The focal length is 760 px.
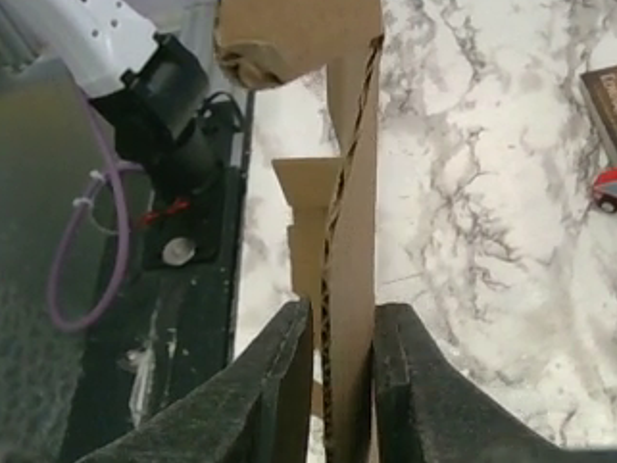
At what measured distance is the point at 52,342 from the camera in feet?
2.157

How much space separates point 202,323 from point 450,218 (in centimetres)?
21.8

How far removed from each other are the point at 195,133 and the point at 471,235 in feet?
0.840

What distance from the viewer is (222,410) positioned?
0.302 feet

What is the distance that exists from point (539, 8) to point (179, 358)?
18.96 inches

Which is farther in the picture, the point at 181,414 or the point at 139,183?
the point at 139,183

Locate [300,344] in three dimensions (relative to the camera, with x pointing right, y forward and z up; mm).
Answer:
(-1, 118, -18)

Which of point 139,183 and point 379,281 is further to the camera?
point 139,183

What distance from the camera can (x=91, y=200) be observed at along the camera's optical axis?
749 millimetres

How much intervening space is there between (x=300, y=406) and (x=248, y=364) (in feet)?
0.034

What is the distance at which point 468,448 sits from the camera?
75 mm

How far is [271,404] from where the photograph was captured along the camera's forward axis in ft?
0.304

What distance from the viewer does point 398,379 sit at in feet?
0.328

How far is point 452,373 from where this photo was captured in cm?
10.2

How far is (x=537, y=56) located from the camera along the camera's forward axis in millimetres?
697

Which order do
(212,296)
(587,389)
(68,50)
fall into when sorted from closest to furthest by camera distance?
(587,389), (68,50), (212,296)

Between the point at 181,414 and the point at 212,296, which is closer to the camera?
the point at 181,414

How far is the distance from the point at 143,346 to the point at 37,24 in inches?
10.21

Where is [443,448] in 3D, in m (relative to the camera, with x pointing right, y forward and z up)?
(0.014, 0.075, -0.022)

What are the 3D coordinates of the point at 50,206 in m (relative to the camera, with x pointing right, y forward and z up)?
(-0.250, 0.766, 0.025)

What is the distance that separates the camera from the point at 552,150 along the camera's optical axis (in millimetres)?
624

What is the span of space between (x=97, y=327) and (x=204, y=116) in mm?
237

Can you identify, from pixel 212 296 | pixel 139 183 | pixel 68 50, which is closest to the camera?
pixel 68 50
